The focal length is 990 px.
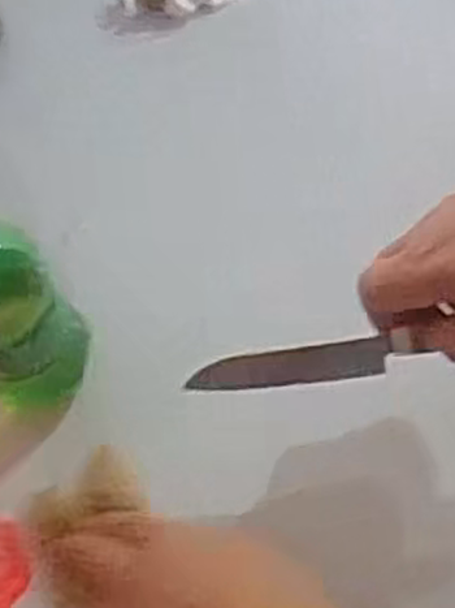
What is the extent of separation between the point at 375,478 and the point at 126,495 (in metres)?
0.132

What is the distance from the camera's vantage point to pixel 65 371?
55.1 centimetres

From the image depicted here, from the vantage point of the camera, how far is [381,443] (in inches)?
20.92

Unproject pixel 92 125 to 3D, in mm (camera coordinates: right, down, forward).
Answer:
(-92, -123, 692)

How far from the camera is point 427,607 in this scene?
0.483m

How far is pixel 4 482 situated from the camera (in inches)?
20.98

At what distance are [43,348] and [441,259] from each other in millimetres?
215

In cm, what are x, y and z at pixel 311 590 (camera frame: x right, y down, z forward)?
(3.5, 12.0, 41.3)

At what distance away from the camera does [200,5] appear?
68.1 centimetres

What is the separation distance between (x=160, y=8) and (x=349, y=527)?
14.86 inches

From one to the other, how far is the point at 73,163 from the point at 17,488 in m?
0.259

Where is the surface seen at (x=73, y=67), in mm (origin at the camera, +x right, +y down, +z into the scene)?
(-105, -163, 688)

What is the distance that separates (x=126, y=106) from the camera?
69.1cm

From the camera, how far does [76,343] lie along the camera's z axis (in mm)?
548

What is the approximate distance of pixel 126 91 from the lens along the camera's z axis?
2.260 feet

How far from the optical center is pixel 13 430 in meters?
0.622
